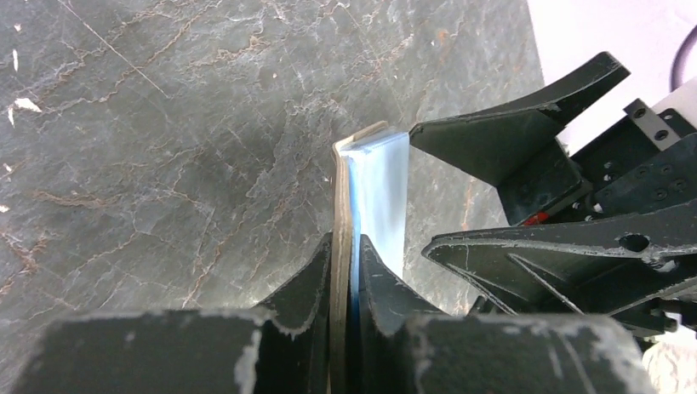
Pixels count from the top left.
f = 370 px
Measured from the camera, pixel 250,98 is 217 mm away.
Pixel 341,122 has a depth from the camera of 268 mm.
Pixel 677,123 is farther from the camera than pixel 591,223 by 31 mm.
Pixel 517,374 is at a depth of 30 mm.
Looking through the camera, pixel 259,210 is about 221 mm away.
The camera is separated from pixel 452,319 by 33 mm.
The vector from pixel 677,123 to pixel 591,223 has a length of 87 mm.
